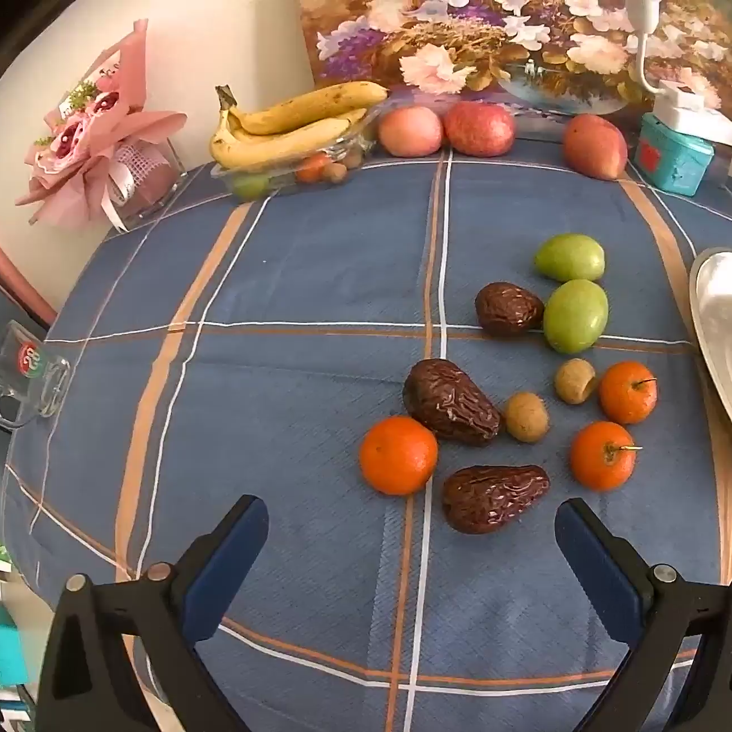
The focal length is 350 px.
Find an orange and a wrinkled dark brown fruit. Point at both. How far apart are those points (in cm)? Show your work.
Orange: at (397, 453), depth ≈ 15.9 cm
Wrinkled dark brown fruit: at (441, 397), depth ≈ 16.9 cm
Offset across the image ≈ 3.3 cm
Depth offset = 16.9 - 15.9 = 1.0 cm
Total distance = √(offset across the image² + depth offset²) = √(3.3² + 1.0²) = 3.4 cm
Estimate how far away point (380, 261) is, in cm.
25.2
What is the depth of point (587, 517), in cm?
8.7
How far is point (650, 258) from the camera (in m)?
0.220
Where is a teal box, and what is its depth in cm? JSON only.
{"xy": [663, 169], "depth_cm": 24.9}
